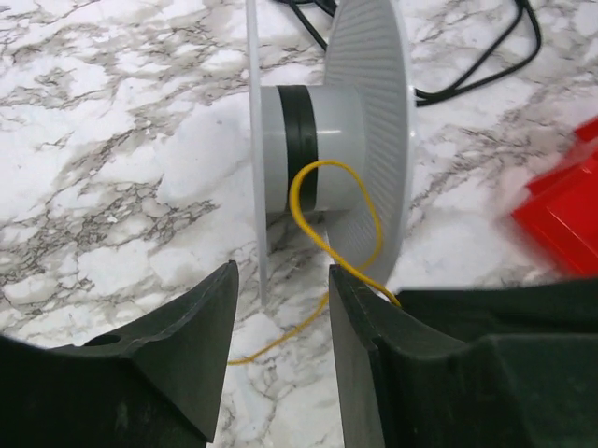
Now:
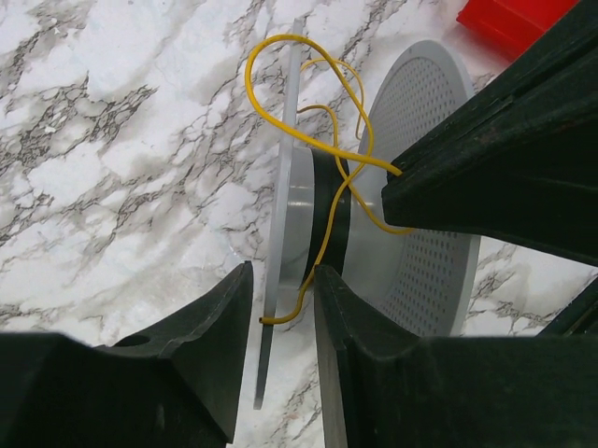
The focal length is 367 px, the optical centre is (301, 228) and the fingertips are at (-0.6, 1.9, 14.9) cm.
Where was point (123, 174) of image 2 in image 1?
[165, 278]
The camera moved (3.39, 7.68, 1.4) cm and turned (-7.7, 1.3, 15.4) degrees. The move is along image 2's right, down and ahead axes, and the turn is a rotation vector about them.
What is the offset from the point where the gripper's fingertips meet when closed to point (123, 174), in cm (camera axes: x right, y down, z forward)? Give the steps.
In image 1: (165, 278)
Lens distortion: small
Without the rotation = (165, 278) rotated by (7.7, -1.3, -15.4) degrees = (169, 264)
Shift in y = 264 - 174 = 90 px
Pixels from centre = 264 - 228 = 36 px
Depth = (focal length * move down - pixels from centre * move ahead) / shift = (367 * 7.68 - 36 * 1.4) / 90 = (2818.56 - 50.4) / 90 = 2768.16 / 90 = 30.8 cm
Right of the camera = (x - centre x) * depth / focal length = (123 - 301) * 30.8 / 367 = -14.9 cm
Down from the camera = (y - centre y) * depth / focal length = (174 - 228) * 30.8 / 367 = -4.5 cm
From the fingertips = (right, down, depth) - fingertips = (-14.9, -4.5, 30.8) - (-0.6, 1.9, 14.9) = (-14.3, -6.4, 15.9) cm
Between the fingers? no
